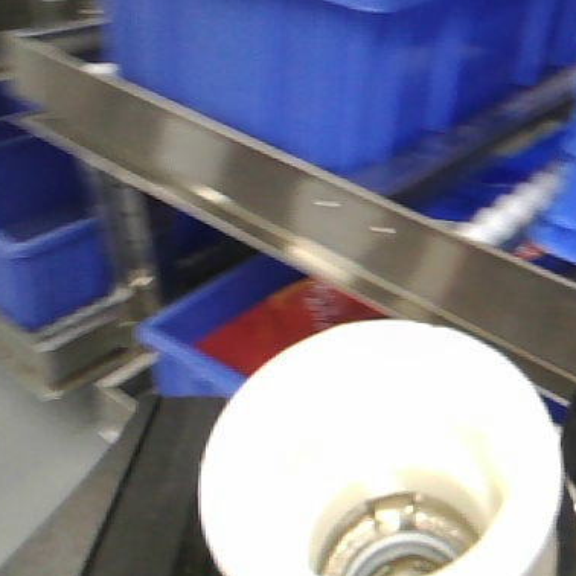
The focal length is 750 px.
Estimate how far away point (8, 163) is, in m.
1.583
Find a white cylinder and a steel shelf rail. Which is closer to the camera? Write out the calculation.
White cylinder: pixel (383, 436), depth: about 11.5 cm
Steel shelf rail: pixel (442, 276), depth: about 60.0 cm
Depths: 11.5 < 60.0
Answer: white cylinder
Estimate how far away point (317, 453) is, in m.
0.110
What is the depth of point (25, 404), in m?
1.468
